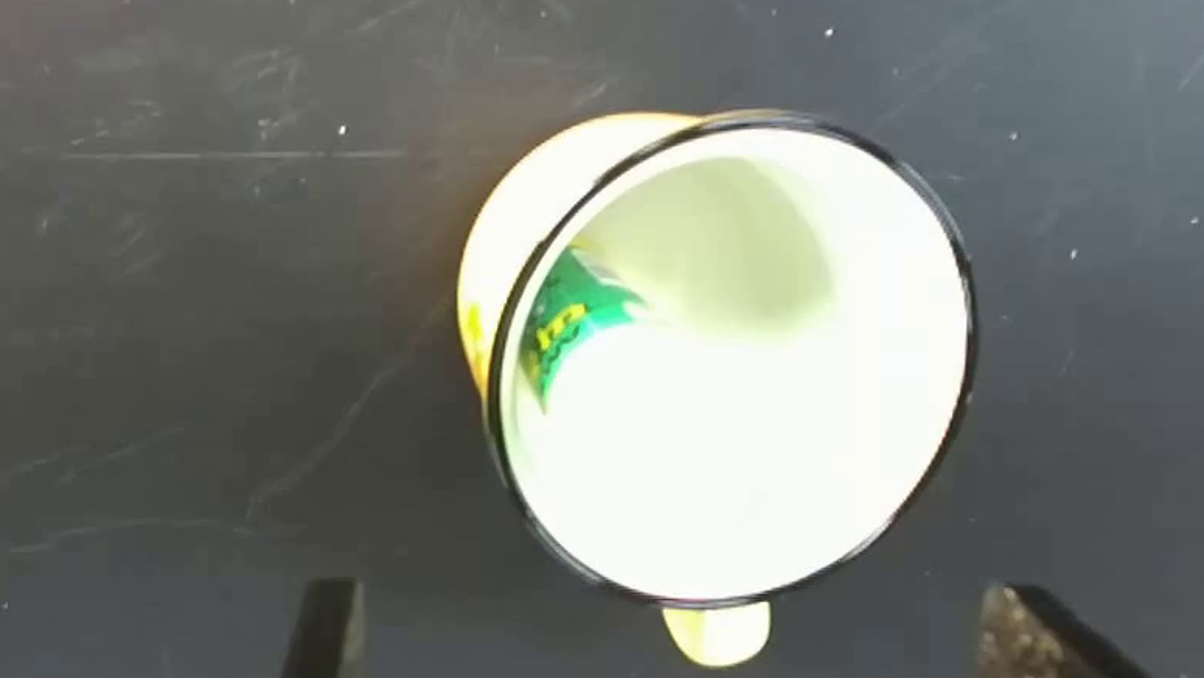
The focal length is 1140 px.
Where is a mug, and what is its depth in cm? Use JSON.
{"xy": [715, 293], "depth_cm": 28.3}
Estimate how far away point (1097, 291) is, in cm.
31.2
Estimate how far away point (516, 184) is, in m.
0.261
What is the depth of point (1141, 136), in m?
0.297
